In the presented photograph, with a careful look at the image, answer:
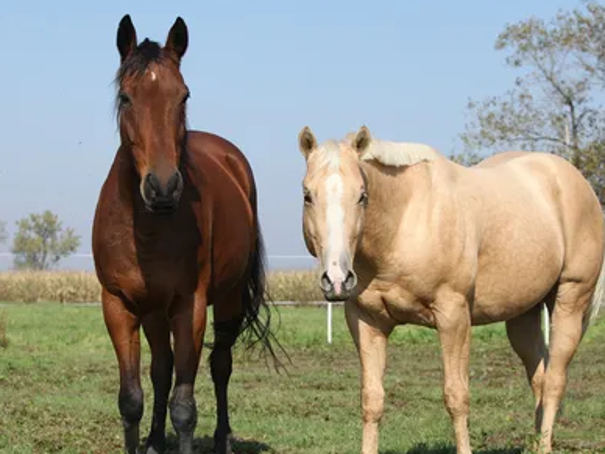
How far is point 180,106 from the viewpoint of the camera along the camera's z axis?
5.30m

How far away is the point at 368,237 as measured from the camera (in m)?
5.60

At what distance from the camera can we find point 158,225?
5.47 m

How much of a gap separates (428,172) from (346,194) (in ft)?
3.12

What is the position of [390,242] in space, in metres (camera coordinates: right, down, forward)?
(0.49, 0.09, 5.65)

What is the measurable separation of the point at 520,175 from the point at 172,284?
8.62ft

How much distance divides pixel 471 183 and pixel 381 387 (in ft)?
4.51

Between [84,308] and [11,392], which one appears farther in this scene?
[84,308]

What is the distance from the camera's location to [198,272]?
5.74 m

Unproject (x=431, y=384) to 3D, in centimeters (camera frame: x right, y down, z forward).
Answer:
(149, 182, 1169)

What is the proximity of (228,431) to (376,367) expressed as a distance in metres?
1.54

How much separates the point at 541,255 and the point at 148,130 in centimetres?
272

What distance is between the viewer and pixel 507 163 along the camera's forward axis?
706 centimetres

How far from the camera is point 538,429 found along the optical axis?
684cm

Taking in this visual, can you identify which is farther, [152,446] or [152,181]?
[152,446]

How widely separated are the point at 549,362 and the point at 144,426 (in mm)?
3391

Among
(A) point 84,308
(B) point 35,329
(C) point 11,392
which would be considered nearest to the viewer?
(C) point 11,392

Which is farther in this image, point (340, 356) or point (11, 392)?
point (340, 356)

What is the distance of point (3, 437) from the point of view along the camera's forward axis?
7.26 meters

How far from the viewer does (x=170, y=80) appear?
5.30 metres

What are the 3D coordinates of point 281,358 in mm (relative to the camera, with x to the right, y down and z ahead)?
(-307, 1914, 14775)

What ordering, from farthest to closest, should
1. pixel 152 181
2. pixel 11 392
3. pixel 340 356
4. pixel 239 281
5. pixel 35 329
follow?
pixel 35 329, pixel 340 356, pixel 11 392, pixel 239 281, pixel 152 181

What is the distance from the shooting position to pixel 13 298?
33401mm
